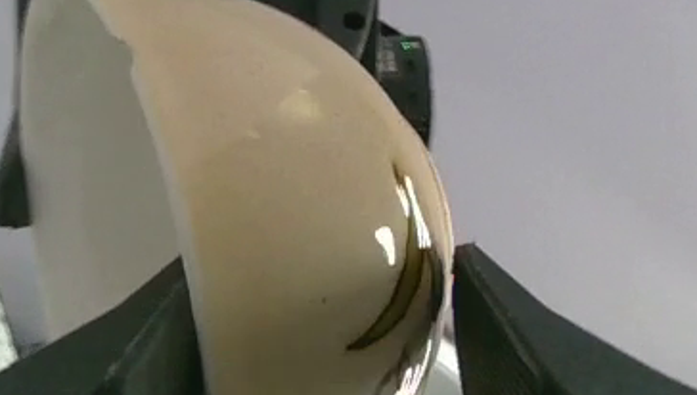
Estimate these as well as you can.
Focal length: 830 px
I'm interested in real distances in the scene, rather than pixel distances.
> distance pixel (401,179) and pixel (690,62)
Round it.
~79cm
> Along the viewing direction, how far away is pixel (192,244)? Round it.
It's roughly 11cm from the lens.
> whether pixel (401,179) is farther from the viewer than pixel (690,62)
no
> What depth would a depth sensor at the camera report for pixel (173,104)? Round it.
11cm.
